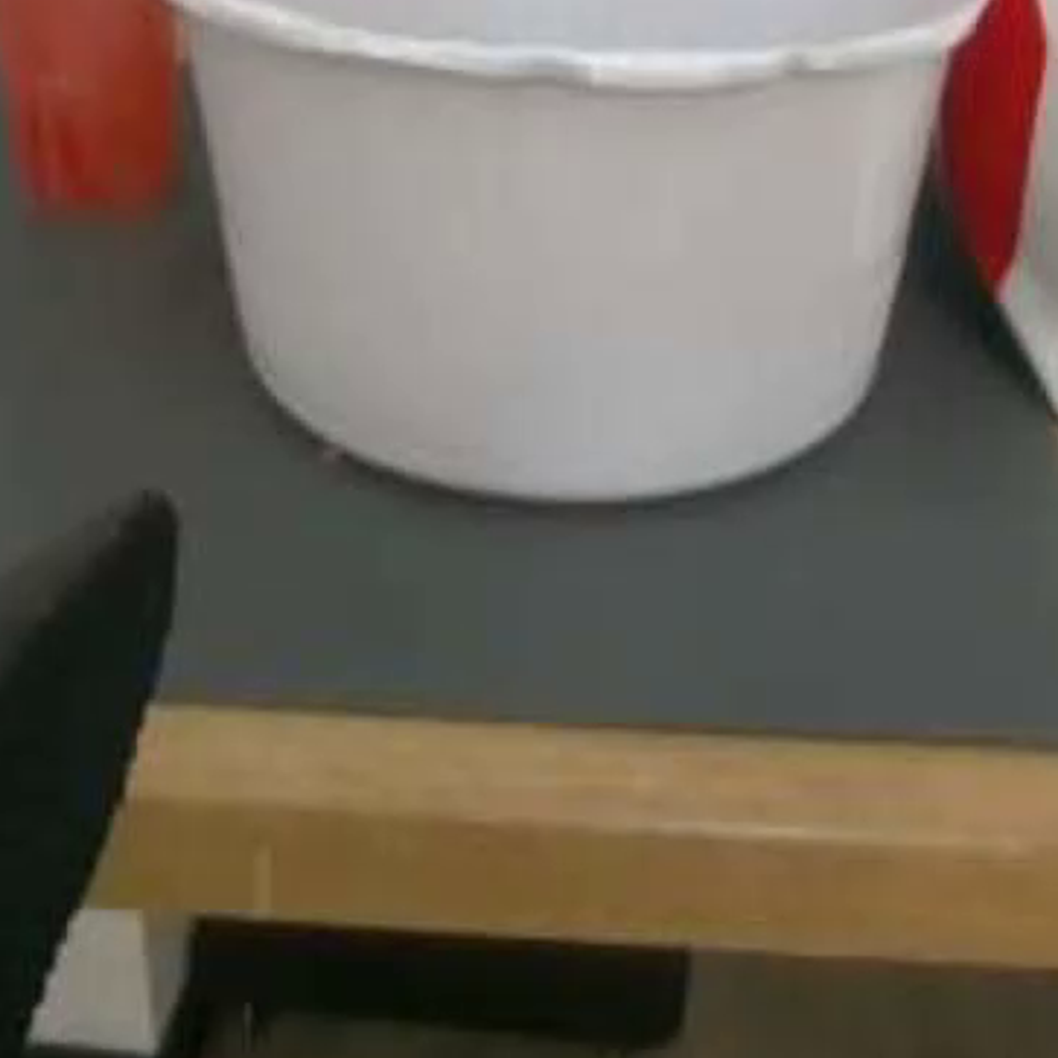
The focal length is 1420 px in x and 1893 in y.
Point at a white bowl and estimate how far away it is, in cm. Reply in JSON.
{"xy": [572, 129], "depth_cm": 30.6}
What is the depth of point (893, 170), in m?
0.354
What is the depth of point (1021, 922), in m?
0.276
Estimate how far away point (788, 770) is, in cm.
28.4
